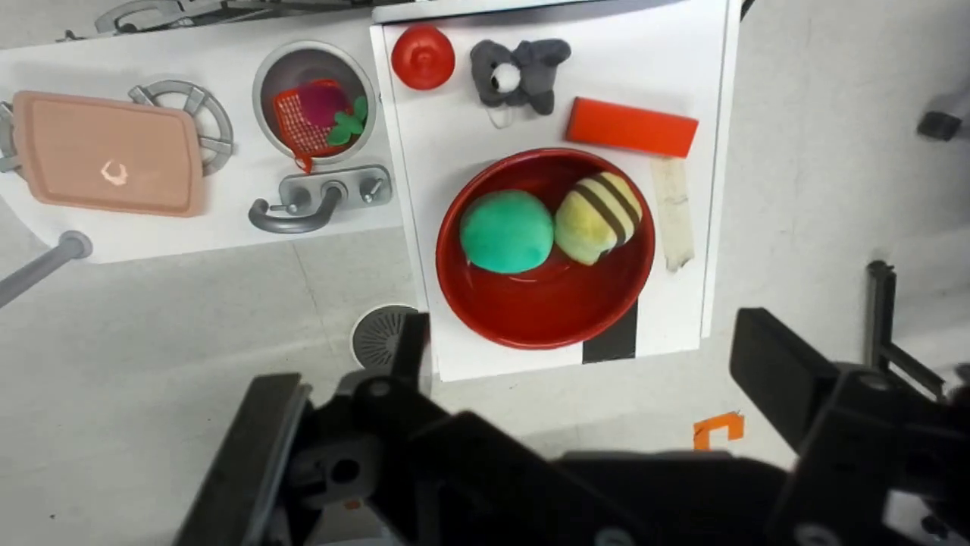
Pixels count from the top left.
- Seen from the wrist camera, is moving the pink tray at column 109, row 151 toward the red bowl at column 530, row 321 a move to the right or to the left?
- right
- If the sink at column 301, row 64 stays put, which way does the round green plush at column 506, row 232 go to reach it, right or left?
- left
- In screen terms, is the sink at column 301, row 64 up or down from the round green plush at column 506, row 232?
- up
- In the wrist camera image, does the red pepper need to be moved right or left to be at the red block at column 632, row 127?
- right
